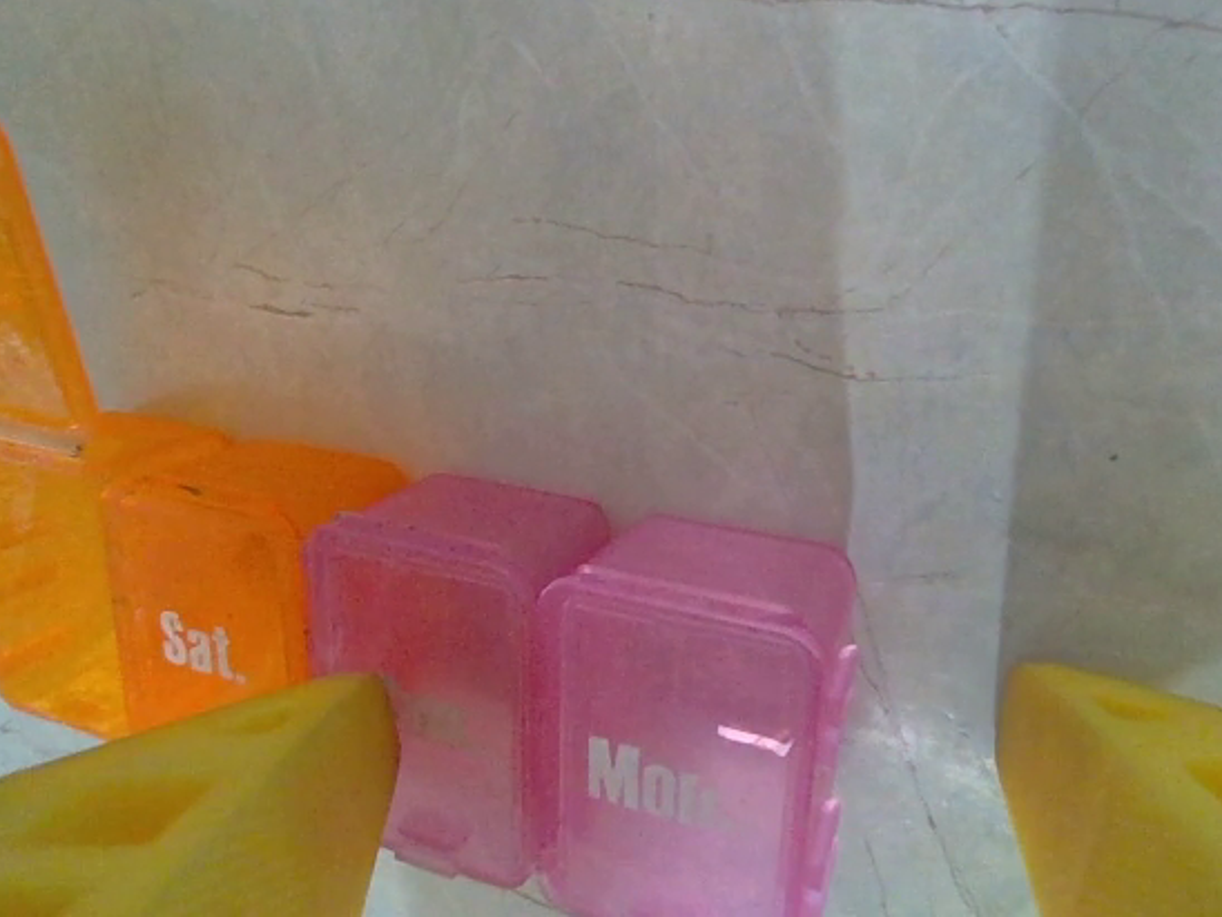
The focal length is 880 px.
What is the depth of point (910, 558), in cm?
9.4
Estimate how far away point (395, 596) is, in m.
0.087
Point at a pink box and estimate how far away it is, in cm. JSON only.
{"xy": [427, 581], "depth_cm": 8.6}
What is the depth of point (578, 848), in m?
0.087
